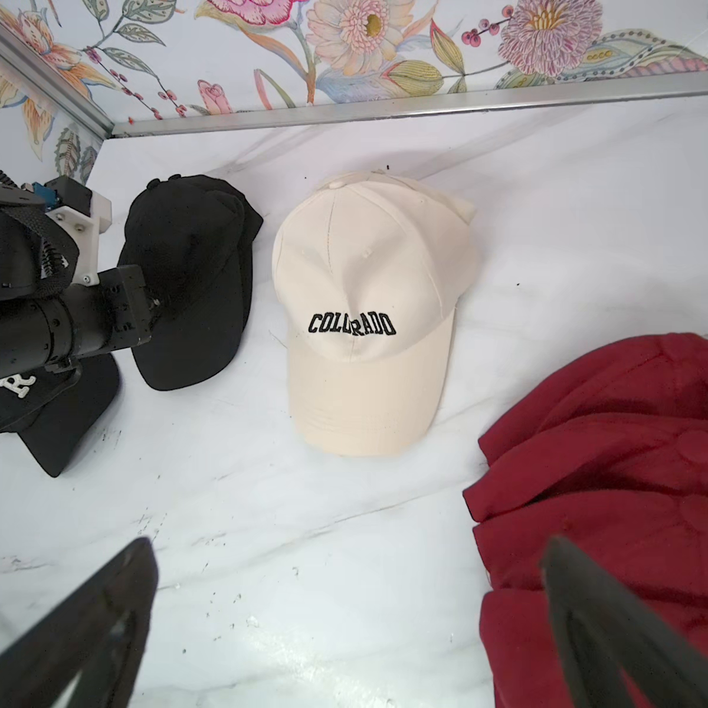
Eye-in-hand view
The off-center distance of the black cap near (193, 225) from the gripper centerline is 7 inches to the left.
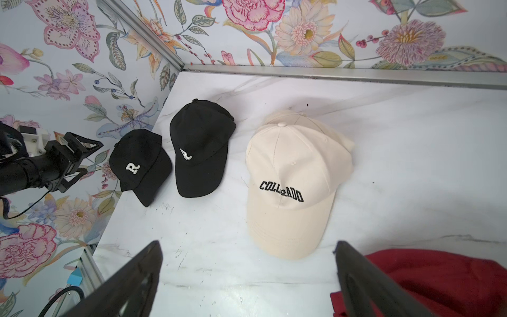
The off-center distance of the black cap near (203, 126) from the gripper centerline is 4 inches to the left.
